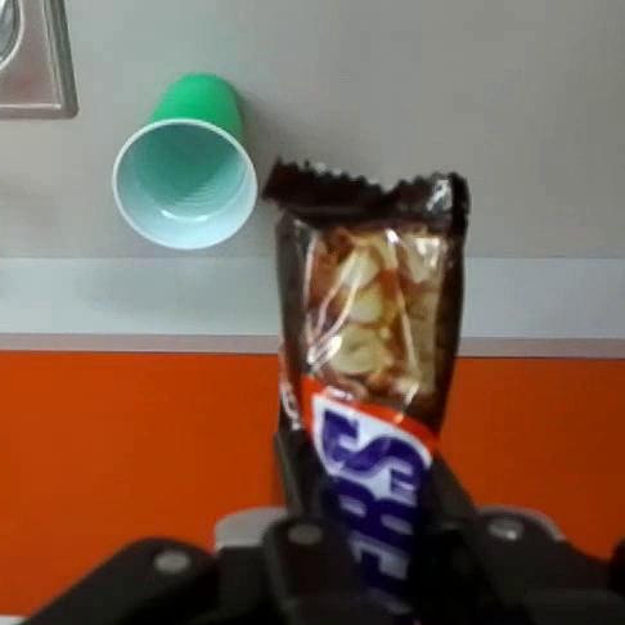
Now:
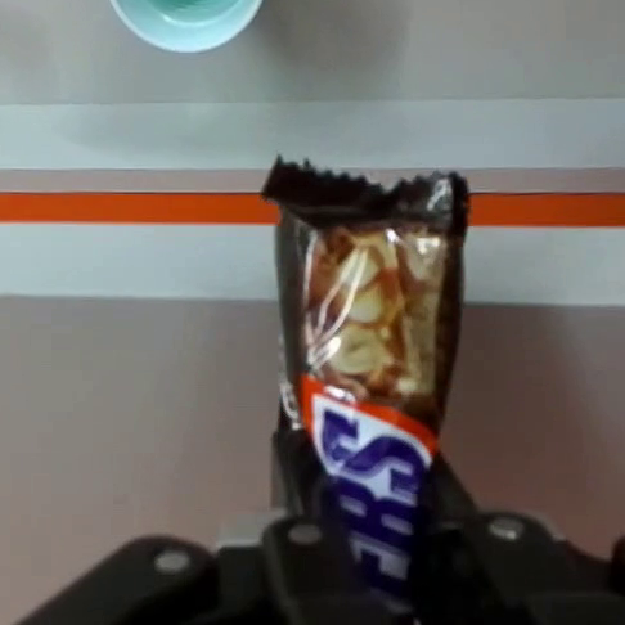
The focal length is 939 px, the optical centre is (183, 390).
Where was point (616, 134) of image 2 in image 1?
[567, 297]
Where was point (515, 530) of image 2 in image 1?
on the gripper
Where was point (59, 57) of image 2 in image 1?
[70, 220]
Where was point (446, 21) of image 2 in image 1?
hidden
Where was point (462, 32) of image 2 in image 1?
hidden
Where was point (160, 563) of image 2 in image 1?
on the gripper
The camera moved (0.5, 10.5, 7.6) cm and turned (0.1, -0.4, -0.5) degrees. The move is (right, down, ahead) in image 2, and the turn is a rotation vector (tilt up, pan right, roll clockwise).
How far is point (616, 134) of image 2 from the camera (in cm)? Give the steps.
In image 1: (567, 297)
Lens distortion: small
With the camera's turn undone = (567, 297) rotated by (-0.1, 0.4, 0.5) degrees = (575, 302)
Disparity in y = 302 - 134 = 168 px
Pixels from centre = 302 - 390 = -88 px
Depth = (focal length × move down - pixels from centre × move ahead) / disparity = (939 × 10.5 - (-88) × 7.6) / 168 = (9859.5 - (-668.8)) / 168 = 10528.3 / 168 = 62.7 cm
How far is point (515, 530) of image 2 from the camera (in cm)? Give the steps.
In image 1: it moves with the camera, so can't triangulate
Estimated depth ≈ 12.7 cm
